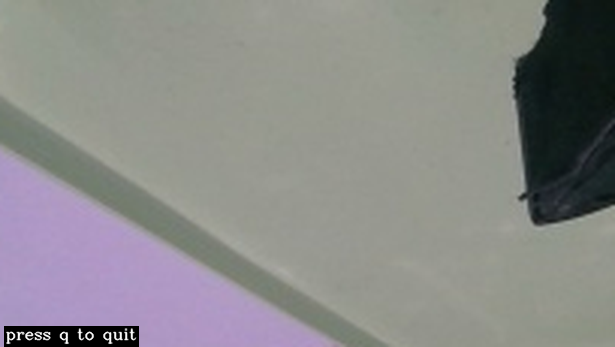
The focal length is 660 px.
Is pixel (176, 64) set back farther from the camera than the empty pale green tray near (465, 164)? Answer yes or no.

No.

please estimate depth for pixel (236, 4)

The distance from the camera to pixel (236, 4) is 181 mm.

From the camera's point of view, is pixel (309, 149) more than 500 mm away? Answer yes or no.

No.

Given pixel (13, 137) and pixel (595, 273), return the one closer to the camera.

Of pixel (13, 137) and pixel (595, 273), the camera is closer to pixel (13, 137).

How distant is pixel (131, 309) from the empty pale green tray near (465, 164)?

Between the empty pale green tray near (465, 164) and pixel (131, 309), the distance is 202 mm.

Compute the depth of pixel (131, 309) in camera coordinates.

Pixel (131, 309) appears at a camera distance of 347 mm.

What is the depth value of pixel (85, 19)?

Relative to the camera, pixel (85, 19) sits at a depth of 185 mm.

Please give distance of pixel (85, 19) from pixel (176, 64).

The vector from pixel (85, 19) to pixel (176, 64) has a length of 28 mm.

